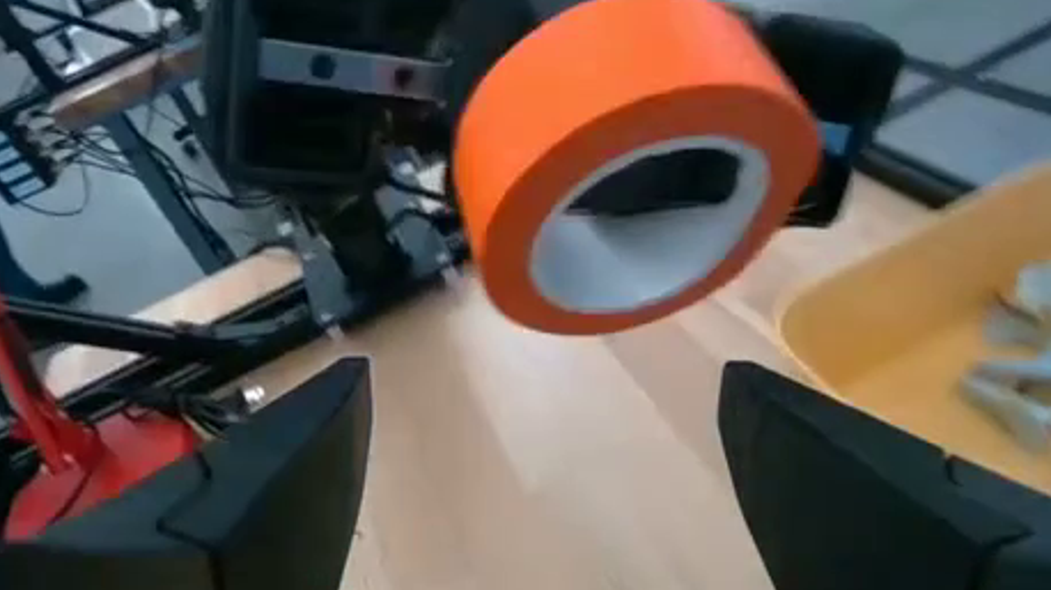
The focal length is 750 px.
Operator: What width must the gripper clear to close on the orange roll at (641, 76), in m? Number only.
Robot: 0.056
Operator: Guess how far the orange roll at (641, 76) is from the lens. I need it in m. Number only.
Robot: 0.111
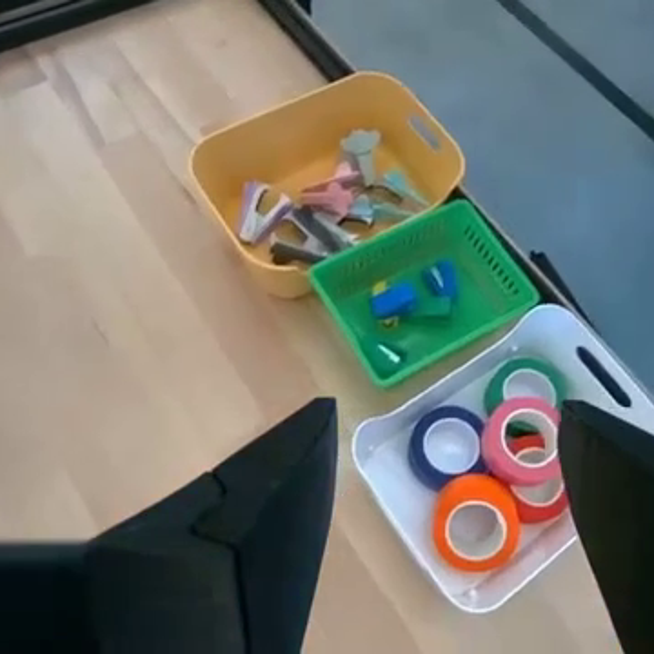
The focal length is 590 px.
Operator: What width must the gripper clear to close on the tape at (476, 511), in m? Number only.
Robot: 0.058
Operator: Guess how far the tape at (476, 511) is from the lens. I need it in m. Number only.
Robot: 0.411
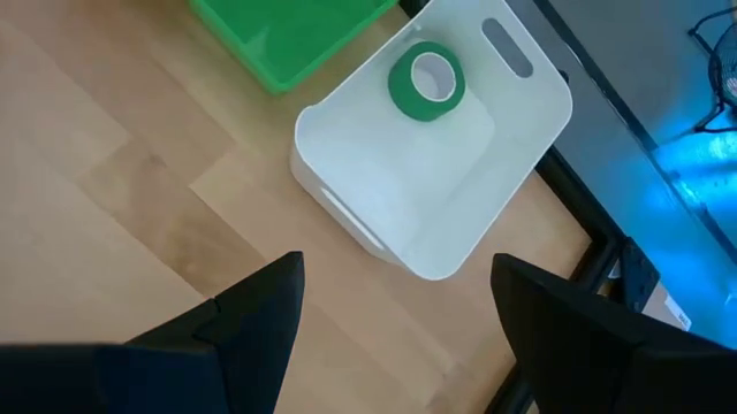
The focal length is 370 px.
Operator: What width must the gripper clear to close on the green tape roll at (426, 74), in m? Number only.
Robot: 0.064
Operator: Guess how far the green basket at (282, 35) is from the lens. I need it in m. Number only.
Robot: 0.292
